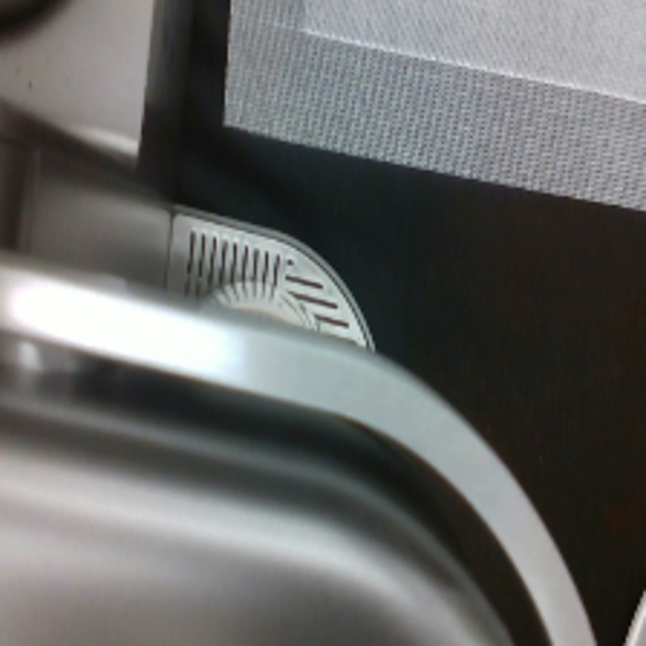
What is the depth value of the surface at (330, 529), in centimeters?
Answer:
About 11.0 centimeters.
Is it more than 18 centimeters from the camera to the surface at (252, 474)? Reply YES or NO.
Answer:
NO.
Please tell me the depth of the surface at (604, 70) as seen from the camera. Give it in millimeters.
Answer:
Around 419 millimeters.
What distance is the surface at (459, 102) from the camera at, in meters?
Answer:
Close to 0.412 meters.
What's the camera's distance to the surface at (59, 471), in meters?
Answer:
Looks like 0.106 meters.
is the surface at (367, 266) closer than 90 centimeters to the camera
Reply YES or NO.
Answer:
YES.
